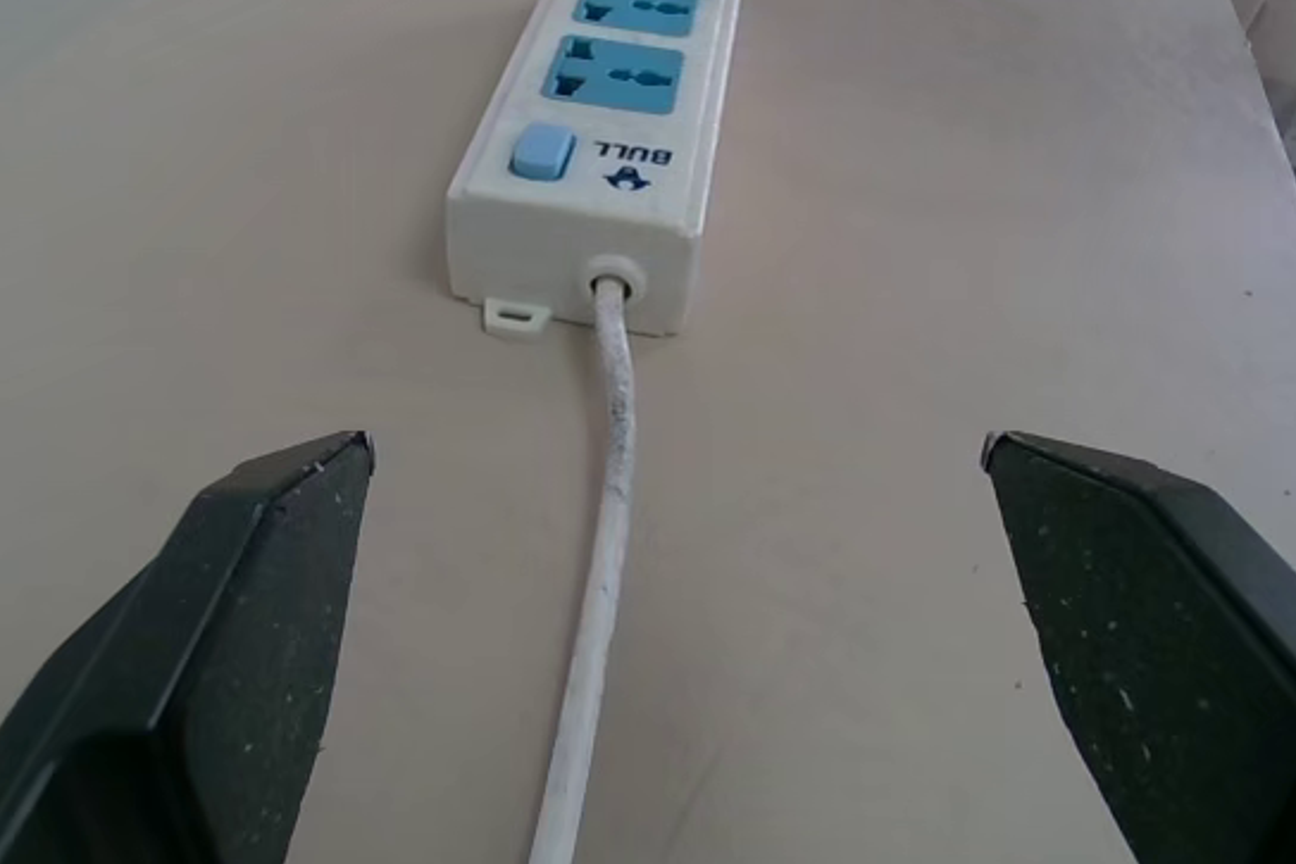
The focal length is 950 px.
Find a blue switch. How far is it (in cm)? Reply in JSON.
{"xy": [534, 151], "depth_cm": 20.9}
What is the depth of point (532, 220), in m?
0.206
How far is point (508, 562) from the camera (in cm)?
18.1
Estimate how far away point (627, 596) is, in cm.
17.6
